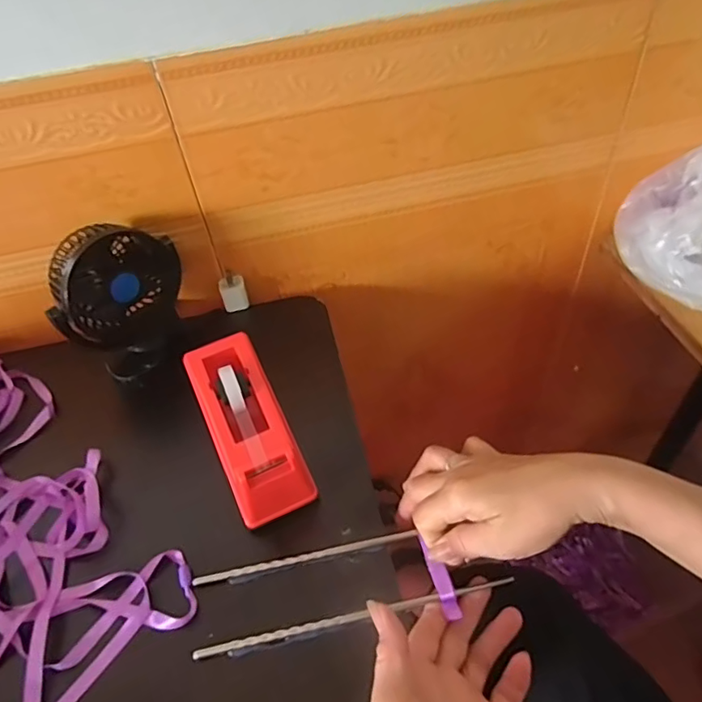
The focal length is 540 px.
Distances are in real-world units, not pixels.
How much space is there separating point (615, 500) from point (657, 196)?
1.490ft

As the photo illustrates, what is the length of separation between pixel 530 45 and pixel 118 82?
14.35 inches

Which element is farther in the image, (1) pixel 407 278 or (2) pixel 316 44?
(1) pixel 407 278

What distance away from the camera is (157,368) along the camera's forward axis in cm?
56.8

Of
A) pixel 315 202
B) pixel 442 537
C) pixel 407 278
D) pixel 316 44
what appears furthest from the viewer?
pixel 407 278

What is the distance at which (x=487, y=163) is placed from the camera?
58.0cm

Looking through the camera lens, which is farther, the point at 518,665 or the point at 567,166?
the point at 567,166

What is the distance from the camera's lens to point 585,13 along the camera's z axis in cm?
48.6

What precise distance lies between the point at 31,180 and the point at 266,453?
32.9 centimetres

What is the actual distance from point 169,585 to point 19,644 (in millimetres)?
108

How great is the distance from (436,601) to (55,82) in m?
0.494

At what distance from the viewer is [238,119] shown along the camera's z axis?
0.482m

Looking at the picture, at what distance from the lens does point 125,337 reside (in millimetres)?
540

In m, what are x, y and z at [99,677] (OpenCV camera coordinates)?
(-0.170, 0.221, 0.368)

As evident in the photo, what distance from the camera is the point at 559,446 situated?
1.048 m

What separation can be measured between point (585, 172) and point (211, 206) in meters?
0.420

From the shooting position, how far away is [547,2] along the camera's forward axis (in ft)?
1.546

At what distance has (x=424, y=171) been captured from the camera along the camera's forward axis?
22.30 inches

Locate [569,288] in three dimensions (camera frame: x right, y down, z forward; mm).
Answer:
(302, -86, 747)

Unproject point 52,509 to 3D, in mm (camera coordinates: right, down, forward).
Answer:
(-256, 136, 464)

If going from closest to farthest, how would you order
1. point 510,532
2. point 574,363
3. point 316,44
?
point 510,532 → point 316,44 → point 574,363

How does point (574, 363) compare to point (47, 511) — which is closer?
point (47, 511)

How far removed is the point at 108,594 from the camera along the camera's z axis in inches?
16.25
